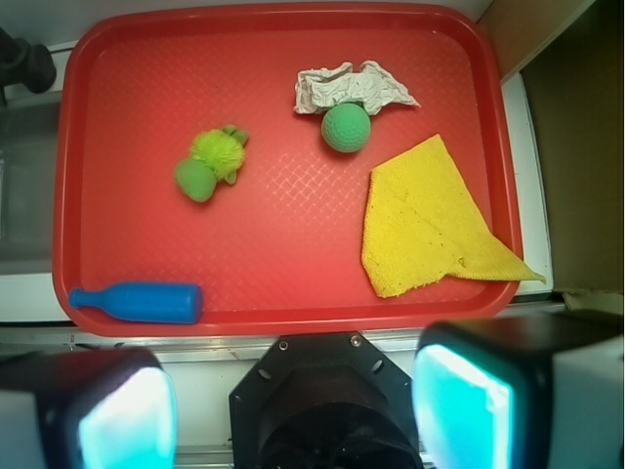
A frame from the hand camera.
the spot at pixel x=339, y=254 to the spot at pixel x=272, y=264 dist (inches): 2.3
the spot at pixel x=131, y=283 to the spot at pixel x=133, y=340 dist (inches): 2.2
the spot at pixel x=527, y=299 to the spot at pixel x=130, y=240 dist (inches): 14.9
the spot at pixel x=272, y=264 z-depth (inches): 11.2
the spot at pixel x=267, y=214 distance to camera (inches): 11.4
viewer distance to the spot at pixel x=527, y=299 (inches): 11.8
range to the spot at pixel x=133, y=340 (inches): 11.0
camera range to the spot at pixel x=131, y=283 (inches): 10.5
